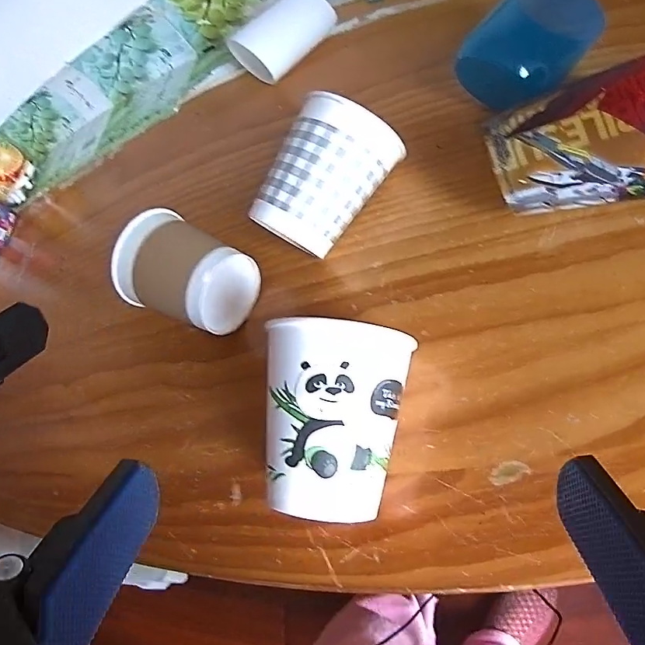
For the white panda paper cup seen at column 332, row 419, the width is 6 cm.
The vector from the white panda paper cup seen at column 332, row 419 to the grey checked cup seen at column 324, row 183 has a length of 13 cm.
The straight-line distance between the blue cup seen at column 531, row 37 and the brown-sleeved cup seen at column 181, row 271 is 26 cm.
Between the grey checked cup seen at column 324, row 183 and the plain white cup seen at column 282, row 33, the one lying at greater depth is the plain white cup.
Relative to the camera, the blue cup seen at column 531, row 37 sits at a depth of 24 cm.
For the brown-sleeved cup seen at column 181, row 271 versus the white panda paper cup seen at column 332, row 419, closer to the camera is the white panda paper cup.
